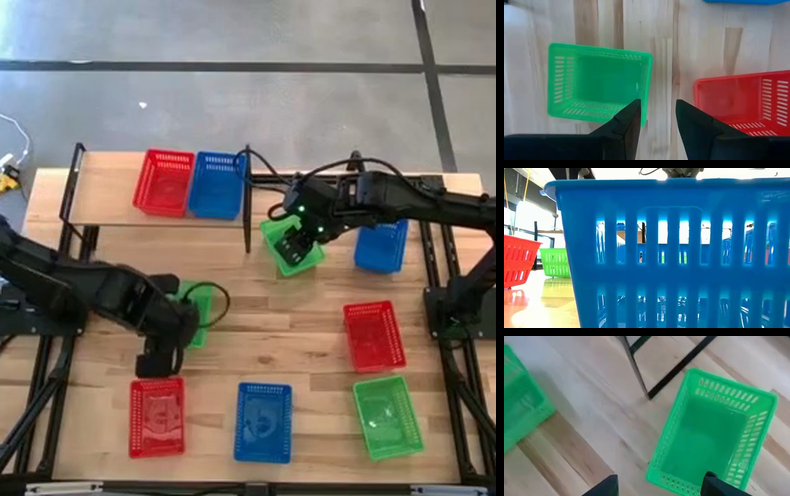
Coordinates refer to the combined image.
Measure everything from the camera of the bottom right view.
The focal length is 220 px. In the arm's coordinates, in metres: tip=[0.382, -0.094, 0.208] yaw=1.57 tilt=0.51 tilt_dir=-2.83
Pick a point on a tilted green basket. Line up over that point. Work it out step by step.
Tilted green basket: pixel (711, 435)
Spot straight below the gripper: (673, 477)
Offset right in the image ≈ 0.054 m
Offset up in the image ≈ 0.060 m
Image right, in the arm's axes = (cos(yaw), sin(yaw)) = (cos(1.57), sin(1.57)) = (0.001, 1.000)
Image up, in the arm's axes = (-sin(yaw), cos(yaw)) = (-1.000, 0.001)
Move = offset right × image right + offset up × image up = 0.054 × (0.001, 1.000) + 0.060 × (-1.000, 0.001) = (-0.060, 0.054) m
Goal = tip + move = (0.382, -0.094) + (-0.060, 0.054) = (0.322, -0.040) m
Distance to move = √((-0.060)² + 0.054²) = 0.081 m
Lined up before moving (within 0.02 m)? 0.081 ≥ 0.02, so no
